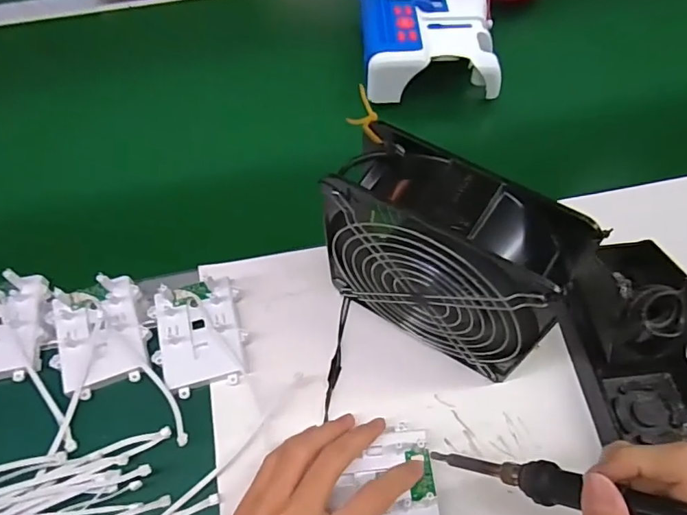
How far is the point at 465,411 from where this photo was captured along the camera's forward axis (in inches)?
14.02

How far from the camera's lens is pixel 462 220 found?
0.260 metres

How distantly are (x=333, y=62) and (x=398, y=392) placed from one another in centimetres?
58.1

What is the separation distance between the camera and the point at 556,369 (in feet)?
1.213

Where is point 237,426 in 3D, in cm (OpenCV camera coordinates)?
(-7.5, 12.1, 35.0)

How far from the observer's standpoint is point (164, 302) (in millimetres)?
389

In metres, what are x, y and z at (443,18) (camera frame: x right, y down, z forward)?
(0.103, -0.241, 0.516)

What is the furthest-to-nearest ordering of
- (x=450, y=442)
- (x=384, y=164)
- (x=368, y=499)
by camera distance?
(x=450, y=442) > (x=384, y=164) > (x=368, y=499)

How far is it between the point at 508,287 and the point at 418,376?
0.143m

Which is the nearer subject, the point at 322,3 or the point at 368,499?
the point at 368,499

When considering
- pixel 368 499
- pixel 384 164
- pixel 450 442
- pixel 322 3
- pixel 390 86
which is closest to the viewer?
pixel 368 499

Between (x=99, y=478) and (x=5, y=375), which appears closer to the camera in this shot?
(x=99, y=478)

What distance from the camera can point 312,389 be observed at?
14.18 inches

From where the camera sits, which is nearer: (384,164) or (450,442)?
(384,164)

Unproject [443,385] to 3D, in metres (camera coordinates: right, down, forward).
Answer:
(0.075, 0.097, 0.369)

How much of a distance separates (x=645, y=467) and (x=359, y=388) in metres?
0.195

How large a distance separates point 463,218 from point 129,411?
0.899 ft

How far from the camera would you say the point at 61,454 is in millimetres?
343

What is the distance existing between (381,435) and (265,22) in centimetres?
64.7

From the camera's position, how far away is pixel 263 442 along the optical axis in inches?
13.27

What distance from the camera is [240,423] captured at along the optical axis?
1.148 feet

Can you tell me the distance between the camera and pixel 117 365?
0.371 metres

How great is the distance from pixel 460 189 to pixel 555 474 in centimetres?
15.9
